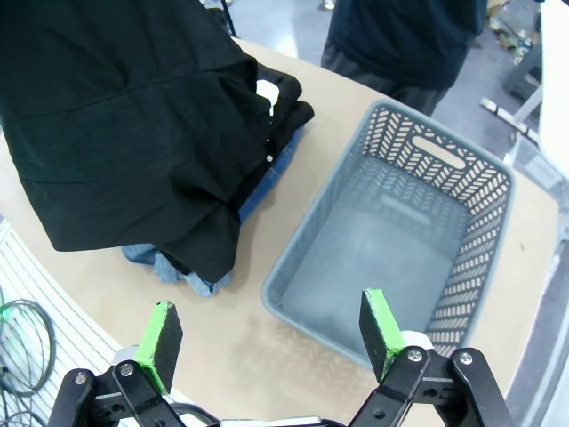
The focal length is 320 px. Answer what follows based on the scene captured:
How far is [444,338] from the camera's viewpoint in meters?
0.339

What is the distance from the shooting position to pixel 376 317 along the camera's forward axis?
11.5cm

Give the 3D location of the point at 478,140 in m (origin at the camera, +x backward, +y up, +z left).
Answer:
(-1.525, 0.442, -1.071)

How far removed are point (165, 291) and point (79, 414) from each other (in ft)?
1.280

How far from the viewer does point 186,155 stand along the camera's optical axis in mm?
214

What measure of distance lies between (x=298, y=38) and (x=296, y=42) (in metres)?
0.040

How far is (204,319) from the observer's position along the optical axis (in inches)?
16.81

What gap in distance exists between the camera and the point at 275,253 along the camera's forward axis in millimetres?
456

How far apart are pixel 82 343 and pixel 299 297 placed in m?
0.479

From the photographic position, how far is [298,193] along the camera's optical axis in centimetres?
48.6

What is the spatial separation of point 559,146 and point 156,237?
787mm

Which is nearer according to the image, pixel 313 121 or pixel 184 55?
pixel 184 55

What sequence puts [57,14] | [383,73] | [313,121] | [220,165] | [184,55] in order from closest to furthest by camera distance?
[57,14] → [184,55] → [220,165] → [313,121] → [383,73]

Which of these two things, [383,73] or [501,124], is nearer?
[383,73]

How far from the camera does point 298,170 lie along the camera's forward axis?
49.9cm

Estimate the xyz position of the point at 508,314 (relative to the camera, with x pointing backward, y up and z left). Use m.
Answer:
(-0.408, -0.147, -0.353)

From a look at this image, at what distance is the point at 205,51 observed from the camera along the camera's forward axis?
196 millimetres

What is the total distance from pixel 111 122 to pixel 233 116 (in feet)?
0.354

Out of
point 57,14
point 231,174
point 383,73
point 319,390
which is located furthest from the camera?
point 383,73

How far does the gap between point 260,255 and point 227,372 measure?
0.170m

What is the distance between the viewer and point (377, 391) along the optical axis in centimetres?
8.0

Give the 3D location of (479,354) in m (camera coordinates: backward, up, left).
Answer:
(-0.088, -0.045, -0.065)

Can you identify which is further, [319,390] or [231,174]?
[319,390]
